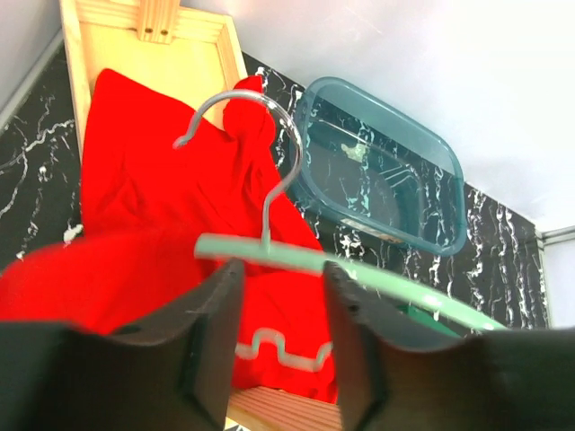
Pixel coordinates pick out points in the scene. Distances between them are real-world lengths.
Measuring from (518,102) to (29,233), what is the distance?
0.760 m

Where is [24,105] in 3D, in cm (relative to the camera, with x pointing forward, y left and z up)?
(42.2, 32.2, 13.8)

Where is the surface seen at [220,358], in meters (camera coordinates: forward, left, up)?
(0.104, 0.020, -0.042)

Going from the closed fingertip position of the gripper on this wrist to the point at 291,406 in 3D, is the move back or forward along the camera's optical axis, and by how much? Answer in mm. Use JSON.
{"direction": "forward", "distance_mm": 136}

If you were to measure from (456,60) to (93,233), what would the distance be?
57.8 centimetres

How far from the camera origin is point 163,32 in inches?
20.35

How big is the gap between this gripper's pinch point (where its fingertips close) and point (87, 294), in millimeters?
284

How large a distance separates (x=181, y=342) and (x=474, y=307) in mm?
777

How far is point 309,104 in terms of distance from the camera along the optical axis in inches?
21.24

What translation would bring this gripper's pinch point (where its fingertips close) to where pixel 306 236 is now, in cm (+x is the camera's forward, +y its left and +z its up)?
(34.8, -2.7, -0.6)

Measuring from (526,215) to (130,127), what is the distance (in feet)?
3.187

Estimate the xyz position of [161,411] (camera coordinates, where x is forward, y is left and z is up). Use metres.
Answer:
(0.063, 0.023, -0.035)

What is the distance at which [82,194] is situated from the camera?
1.208ft

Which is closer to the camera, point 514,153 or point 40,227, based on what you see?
point 40,227

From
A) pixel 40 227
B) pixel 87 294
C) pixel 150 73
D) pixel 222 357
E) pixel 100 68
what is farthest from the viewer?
pixel 150 73

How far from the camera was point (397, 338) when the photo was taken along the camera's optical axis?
0.223 feet

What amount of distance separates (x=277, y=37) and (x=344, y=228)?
0.342 m

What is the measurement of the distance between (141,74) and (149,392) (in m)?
0.539

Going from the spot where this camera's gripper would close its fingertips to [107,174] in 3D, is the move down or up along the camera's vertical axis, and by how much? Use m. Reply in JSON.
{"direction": "up", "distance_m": 0.069}

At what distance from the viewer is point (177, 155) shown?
478 millimetres

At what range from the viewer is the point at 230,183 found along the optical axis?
18.97 inches

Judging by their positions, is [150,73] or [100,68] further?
[150,73]

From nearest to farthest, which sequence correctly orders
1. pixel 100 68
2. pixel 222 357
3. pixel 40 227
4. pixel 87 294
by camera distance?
pixel 222 357 → pixel 87 294 → pixel 40 227 → pixel 100 68

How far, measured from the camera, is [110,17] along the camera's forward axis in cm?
48.7

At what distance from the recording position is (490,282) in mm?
764

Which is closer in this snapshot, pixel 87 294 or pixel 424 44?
pixel 87 294

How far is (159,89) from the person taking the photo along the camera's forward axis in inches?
20.03
